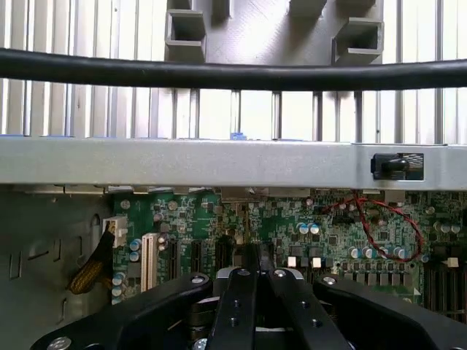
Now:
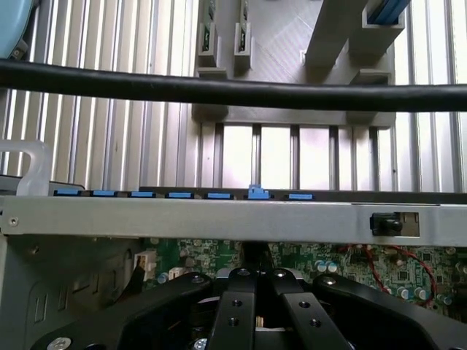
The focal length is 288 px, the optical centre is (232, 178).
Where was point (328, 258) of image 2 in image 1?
[310, 220]
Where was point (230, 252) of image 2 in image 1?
[208, 216]
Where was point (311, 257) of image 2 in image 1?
[293, 219]
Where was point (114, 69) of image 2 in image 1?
[73, 12]
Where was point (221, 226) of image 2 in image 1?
[200, 170]
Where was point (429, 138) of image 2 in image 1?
[413, 98]
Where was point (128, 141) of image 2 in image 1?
[92, 96]
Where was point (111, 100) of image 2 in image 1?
[70, 49]
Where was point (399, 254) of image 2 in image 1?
[381, 215]
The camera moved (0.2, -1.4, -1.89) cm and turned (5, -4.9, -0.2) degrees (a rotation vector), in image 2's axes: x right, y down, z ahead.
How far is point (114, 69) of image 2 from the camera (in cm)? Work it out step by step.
In image 1: (73, 12)
Lens distortion: small
With the camera's turn undone = (73, 12) rotated by (-5, 4.9, 0.2) degrees = (110, 49)
Shift in y = 49 - 69 = -20 px
Pixels from centre = 49 - 178 = -129 px
Depth = (focal length * move down - pixels from centre * move ahead) / shift = (288 * (-1.4) - (-129) * (-1.89)) / (-20) = (-403.2 - 243.81) / (-20) = -647.01 / (-20) = 32.4 cm
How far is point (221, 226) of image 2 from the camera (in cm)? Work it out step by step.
In image 1: (200, 170)
Lens distortion: small
With the camera's turn undone = (200, 170) rotated by (-5, 4.9, 0.2) degrees = (225, 195)
Shift in y = 195 - 226 = -31 px
Pixels from centre = 195 - 178 = 17 px
Depth = (focal length * move down - pixels from centre * move ahead) / shift = (288 * (-1.4) - 17 * (-1.89)) / (-31) = (-403.2 - (-32.13)) / (-31) = -371.07 / (-31) = 12.0 cm
